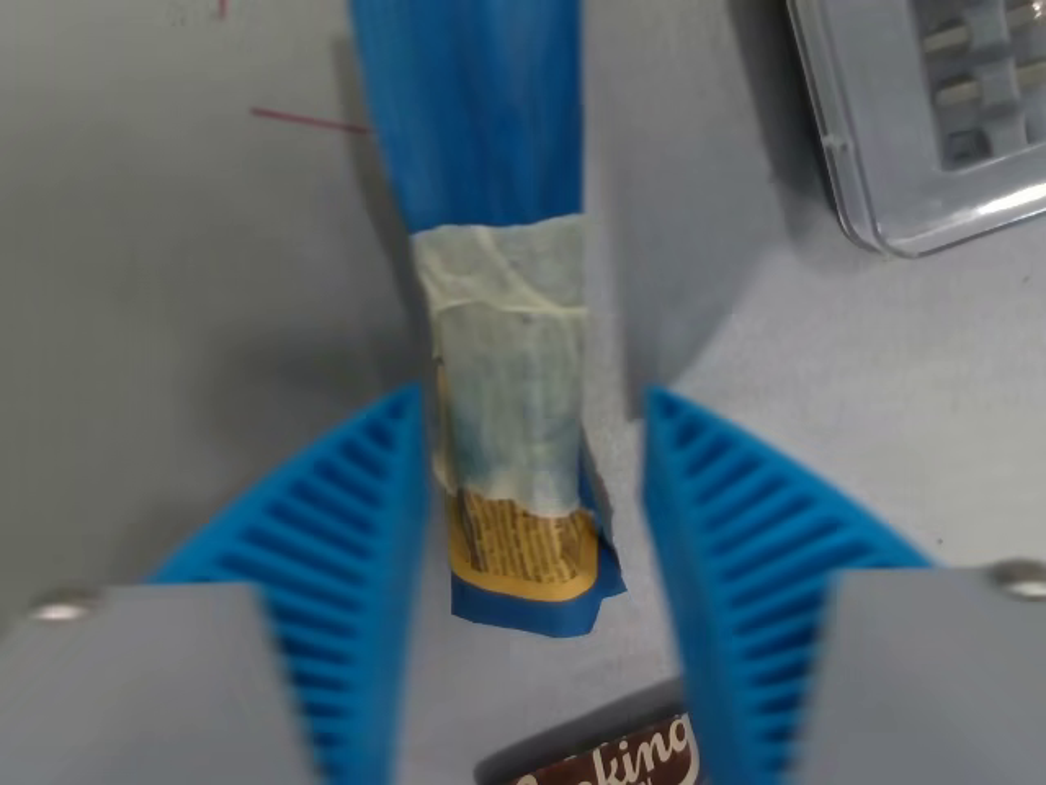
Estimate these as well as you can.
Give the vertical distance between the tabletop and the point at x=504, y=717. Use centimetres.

about 0.0 centimeters

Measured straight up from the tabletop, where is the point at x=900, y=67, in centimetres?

about 1.7 centimeters

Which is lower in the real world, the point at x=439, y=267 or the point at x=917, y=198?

the point at x=917, y=198

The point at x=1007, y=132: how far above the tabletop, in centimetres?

about 1.8 centimeters

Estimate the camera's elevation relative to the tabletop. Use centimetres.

about 20.0 centimeters

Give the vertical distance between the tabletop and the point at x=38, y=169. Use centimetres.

about 0.0 centimeters

